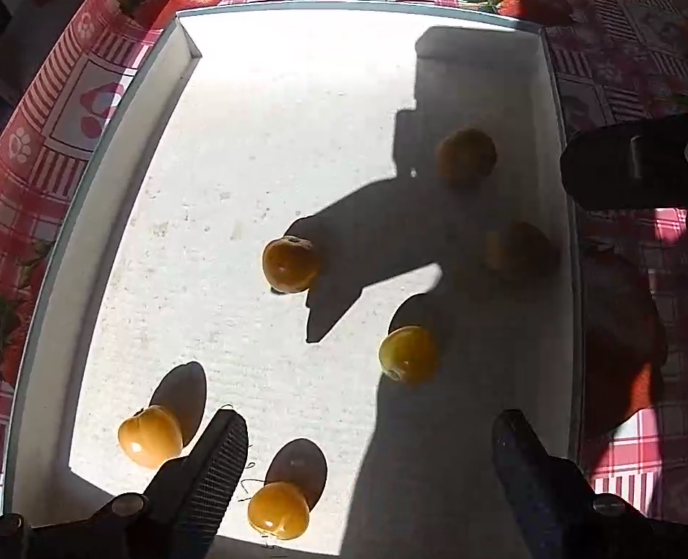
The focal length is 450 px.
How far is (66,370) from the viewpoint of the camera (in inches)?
6.67

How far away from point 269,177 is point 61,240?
98mm

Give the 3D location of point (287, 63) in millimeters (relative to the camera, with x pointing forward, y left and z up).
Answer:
(228, 33, 121)

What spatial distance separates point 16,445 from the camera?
0.134 m

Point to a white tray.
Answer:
(105, 212)

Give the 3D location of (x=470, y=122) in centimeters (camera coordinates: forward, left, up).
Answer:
(20.3, -6.1, 7.8)

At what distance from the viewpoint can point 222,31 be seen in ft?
0.732

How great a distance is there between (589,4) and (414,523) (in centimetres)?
34.5

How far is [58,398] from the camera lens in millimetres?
164

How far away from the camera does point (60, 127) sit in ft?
0.667

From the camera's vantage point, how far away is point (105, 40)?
228 millimetres

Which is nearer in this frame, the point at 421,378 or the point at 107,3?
the point at 421,378

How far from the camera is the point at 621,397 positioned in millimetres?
153

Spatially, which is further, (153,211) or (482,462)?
(153,211)

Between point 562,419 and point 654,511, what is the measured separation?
7.4 cm

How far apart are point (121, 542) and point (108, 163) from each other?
6.93 inches

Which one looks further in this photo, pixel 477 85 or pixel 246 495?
pixel 477 85

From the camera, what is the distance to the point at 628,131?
0.212 ft
